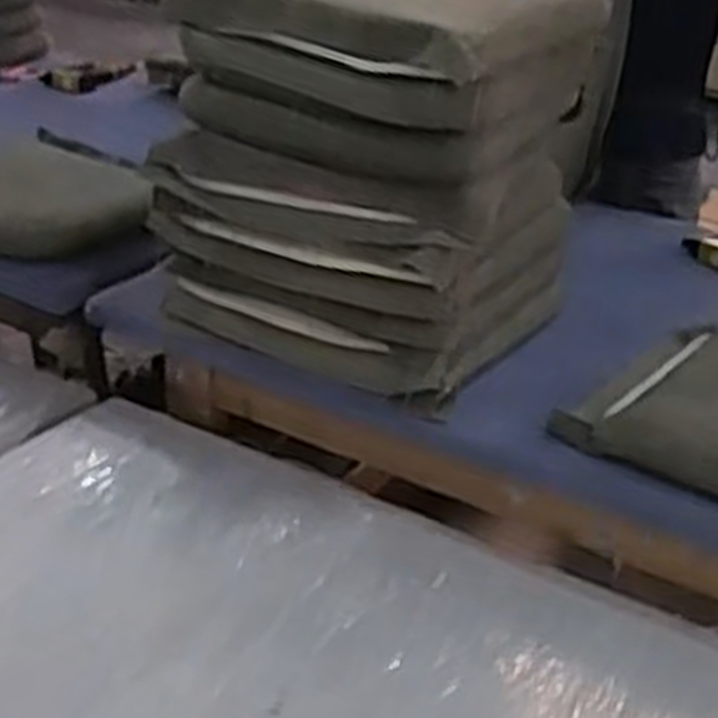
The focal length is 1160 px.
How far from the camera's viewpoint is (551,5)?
1.419m

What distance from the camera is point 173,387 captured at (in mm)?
1793

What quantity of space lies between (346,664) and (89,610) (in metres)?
0.301

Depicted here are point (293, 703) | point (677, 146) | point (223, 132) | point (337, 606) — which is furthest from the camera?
point (677, 146)

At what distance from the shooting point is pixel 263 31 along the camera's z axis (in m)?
1.462

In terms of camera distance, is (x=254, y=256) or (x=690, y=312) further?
(x=690, y=312)

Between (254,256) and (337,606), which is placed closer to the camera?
(337,606)

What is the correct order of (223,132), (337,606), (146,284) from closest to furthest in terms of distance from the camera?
(337,606)
(223,132)
(146,284)

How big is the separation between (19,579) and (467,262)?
656 millimetres

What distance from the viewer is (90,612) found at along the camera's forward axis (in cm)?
132.8

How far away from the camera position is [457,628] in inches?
54.36

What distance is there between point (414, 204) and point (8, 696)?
2.387 feet

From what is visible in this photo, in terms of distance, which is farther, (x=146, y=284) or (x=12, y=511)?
(x=146, y=284)

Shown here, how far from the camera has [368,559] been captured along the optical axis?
56.81 inches

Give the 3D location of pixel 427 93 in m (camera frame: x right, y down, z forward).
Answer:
(0.079, -0.300, 1.337)

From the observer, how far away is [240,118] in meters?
1.515

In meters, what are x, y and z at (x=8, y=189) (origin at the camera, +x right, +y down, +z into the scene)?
(-0.552, -0.265, 1.884)

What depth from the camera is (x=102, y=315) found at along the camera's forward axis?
1.780m

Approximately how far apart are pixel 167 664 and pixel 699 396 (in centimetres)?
69.6

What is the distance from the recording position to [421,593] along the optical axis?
1418 mm

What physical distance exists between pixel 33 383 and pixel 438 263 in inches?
27.80

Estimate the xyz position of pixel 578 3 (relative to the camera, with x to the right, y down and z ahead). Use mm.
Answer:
(278, -448, 1487)

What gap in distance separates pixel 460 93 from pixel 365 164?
0.563ft
